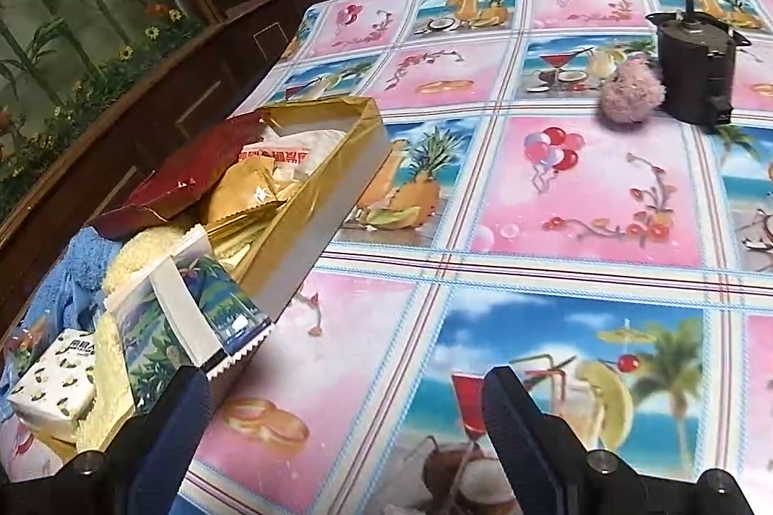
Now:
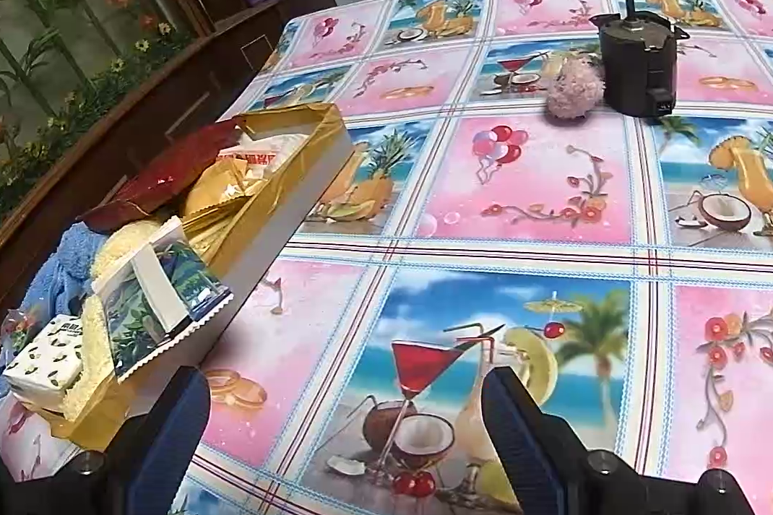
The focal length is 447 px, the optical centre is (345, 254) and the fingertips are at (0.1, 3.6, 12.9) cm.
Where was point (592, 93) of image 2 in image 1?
[653, 98]
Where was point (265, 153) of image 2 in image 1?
[294, 150]
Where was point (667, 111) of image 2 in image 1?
[726, 120]
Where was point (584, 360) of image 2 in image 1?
[659, 398]
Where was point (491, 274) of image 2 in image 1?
[557, 297]
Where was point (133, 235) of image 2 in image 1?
[150, 245]
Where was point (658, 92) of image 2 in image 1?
[718, 100]
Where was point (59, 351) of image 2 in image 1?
[69, 374]
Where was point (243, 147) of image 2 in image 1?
[269, 143]
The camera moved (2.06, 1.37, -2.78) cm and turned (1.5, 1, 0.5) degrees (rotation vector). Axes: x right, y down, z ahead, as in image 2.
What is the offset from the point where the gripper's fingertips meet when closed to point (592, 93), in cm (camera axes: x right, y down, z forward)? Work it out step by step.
Same point in image 1: (653, 98)
Lens distortion: too large to triangulate
Depth ≈ 23.5 cm
Right of the camera ≈ 15.4 cm
Down from the camera ≈ -10.0 cm
Offset = (right, down, depth) - fingertips = (15.4, -10.0, 23.5) - (0.1, 3.6, 12.9) = (15.3, -13.6, 10.6) cm
Would closing now pinch that exact spot? no
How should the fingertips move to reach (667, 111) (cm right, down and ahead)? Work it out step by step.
Same point in image 1: (726, 120)
Lens distortion: too large to triangulate
Depth ≈ 22.3 cm
Right of the camera ≈ 21.0 cm
Down from the camera ≈ -9.3 cm
Offset = (right, down, depth) - fingertips = (21.0, -9.3, 22.3) - (0.1, 3.6, 12.9) = (20.9, -12.9, 9.4) cm
Would closing now pinch that exact spot? no
